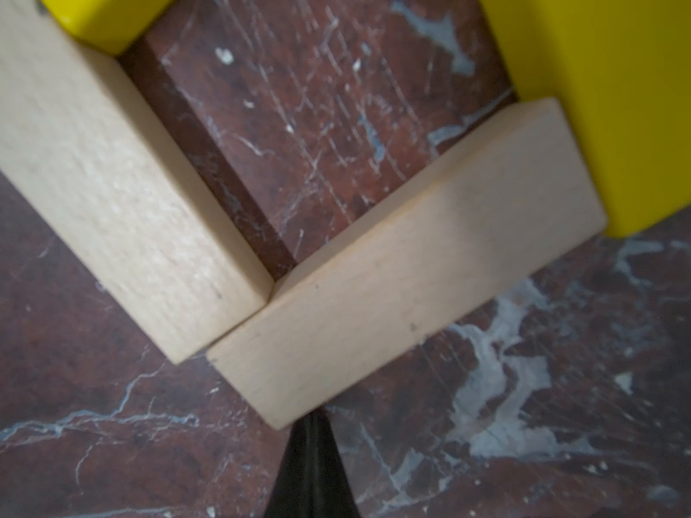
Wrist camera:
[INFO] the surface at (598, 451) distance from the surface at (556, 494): 2.1 cm
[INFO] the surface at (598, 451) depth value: 10.7 cm
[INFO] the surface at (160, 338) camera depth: 6.7 cm
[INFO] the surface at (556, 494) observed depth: 11.3 cm
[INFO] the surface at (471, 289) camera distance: 6.8 cm
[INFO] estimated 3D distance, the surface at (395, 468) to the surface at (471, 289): 7.2 cm
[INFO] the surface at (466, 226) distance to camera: 6.4 cm
